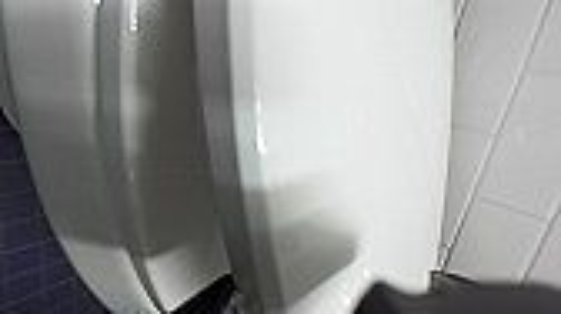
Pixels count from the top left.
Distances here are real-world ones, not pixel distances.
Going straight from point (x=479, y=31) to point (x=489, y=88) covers 77 mm.
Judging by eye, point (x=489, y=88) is 396 mm from the camera.
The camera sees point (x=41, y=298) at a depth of 559 mm.
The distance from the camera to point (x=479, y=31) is 397 mm.
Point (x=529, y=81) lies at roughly 398 mm from the camera.
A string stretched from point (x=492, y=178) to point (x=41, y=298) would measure 782 mm.
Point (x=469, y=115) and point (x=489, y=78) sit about 54 mm from each other.
